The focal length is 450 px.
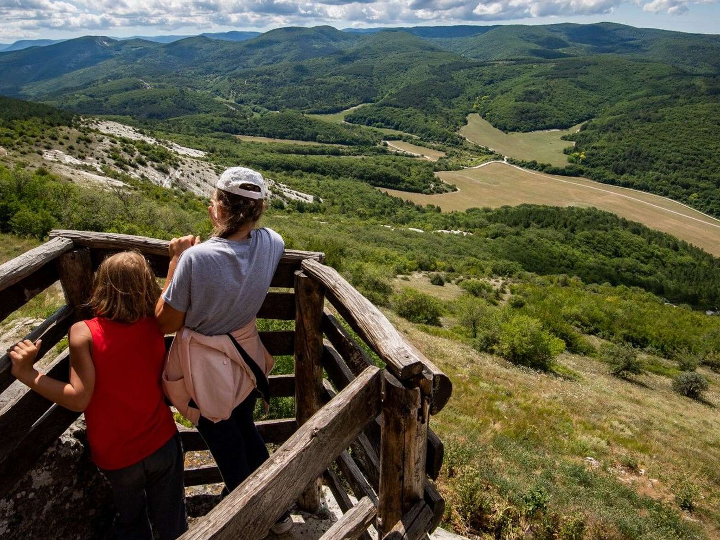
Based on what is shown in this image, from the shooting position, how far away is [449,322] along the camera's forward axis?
78.8 feet

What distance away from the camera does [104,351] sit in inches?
96.0

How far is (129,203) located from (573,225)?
235ft

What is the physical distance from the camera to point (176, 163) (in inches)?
2344

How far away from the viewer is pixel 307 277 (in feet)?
10.2

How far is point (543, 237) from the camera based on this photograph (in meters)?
69.3

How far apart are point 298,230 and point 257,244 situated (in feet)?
116

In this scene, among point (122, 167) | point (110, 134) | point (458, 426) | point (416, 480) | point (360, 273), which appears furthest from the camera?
point (110, 134)

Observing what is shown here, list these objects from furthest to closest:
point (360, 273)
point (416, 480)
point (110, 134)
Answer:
point (110, 134) → point (360, 273) → point (416, 480)

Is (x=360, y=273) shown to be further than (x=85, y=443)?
Yes

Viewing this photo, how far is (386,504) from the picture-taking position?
241cm

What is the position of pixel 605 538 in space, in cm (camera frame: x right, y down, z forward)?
(285, 314, 543)

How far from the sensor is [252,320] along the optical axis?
2.82m

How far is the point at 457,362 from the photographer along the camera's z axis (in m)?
15.4

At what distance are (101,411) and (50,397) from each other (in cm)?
30

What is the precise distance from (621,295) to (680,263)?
32.9 m

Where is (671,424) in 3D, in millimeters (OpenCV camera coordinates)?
(9568, 4782, 14486)

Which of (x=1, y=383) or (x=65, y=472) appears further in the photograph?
(x=65, y=472)

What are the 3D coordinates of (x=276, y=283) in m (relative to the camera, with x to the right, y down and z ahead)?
(-0.62, 0.10, 3.30)

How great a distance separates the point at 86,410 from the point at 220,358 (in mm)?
815

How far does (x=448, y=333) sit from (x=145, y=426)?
19.3 meters

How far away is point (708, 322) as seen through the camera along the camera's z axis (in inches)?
1453

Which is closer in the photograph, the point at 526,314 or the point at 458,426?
the point at 458,426
